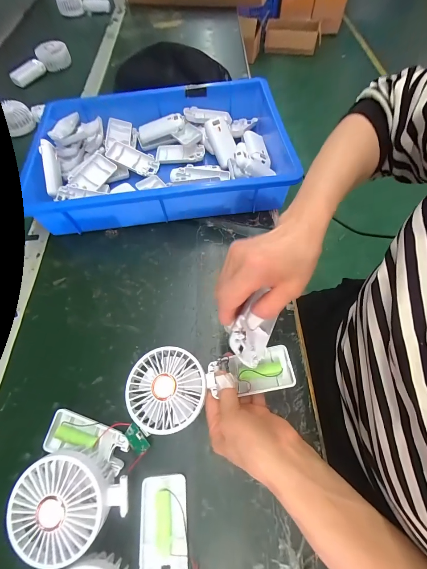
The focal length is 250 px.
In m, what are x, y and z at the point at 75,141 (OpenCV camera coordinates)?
(-0.266, -0.275, 0.481)

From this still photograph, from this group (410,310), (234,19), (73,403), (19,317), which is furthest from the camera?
(234,19)

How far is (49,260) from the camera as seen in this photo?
411 millimetres

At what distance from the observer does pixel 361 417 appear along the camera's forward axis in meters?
0.260

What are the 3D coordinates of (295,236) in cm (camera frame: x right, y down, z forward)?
(7.0, -4.2, 21.5)

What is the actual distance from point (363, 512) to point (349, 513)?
0.053 feet

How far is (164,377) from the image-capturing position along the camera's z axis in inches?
10.70

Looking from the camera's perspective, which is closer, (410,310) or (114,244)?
(410,310)

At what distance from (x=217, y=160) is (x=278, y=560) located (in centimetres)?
57.1

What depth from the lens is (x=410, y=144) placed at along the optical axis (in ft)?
0.825

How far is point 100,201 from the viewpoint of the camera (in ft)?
1.182

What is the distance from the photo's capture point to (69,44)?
109.2 centimetres

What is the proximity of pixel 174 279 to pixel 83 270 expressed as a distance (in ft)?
0.493

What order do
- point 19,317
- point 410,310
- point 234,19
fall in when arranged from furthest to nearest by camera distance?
point 234,19 > point 19,317 > point 410,310

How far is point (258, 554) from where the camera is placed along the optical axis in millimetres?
243

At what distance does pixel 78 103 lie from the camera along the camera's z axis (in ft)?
1.693

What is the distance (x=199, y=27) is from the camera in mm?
1049

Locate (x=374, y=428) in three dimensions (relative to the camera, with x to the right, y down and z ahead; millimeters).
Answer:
(143, 129, 222)

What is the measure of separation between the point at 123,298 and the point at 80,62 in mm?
1350

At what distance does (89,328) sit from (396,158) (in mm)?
431

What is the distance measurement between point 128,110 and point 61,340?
478mm

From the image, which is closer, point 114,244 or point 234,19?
point 114,244

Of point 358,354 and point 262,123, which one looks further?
point 262,123
